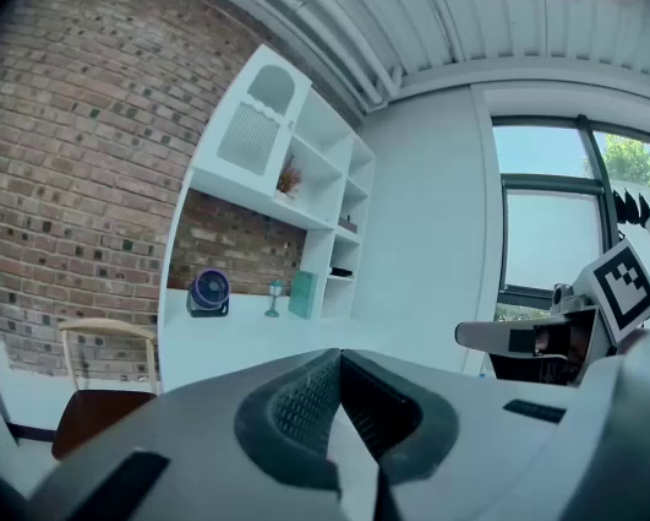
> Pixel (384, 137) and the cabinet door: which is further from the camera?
Pixel (384, 137) sits farther back.
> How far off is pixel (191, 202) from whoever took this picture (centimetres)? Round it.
71cm from the camera.
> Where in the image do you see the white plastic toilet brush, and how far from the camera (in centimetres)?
I can't see the white plastic toilet brush here.
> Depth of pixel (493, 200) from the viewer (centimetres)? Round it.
The depth is 80cm.
